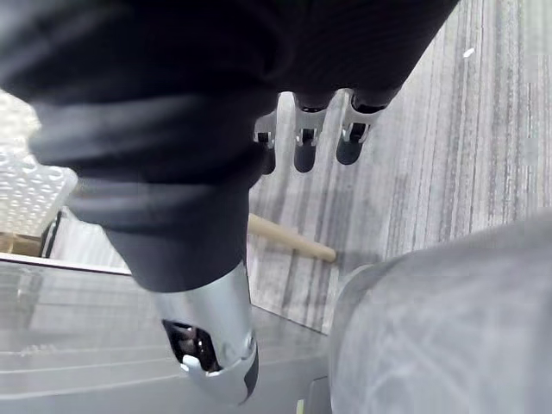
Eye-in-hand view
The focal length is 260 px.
the surface at (193, 237) distance from lens: 0.057 m
depth margin the surface at (454, 222) over the surface at (51, 152): 0.332 m
the surface at (395, 114) depth value: 0.499 m
the surface at (175, 372) depth (from camera): 0.277 m
the surface at (24, 178) depth value: 0.210 m
Distance (the surface at (395, 114), the surface at (454, 222)): 0.237 m
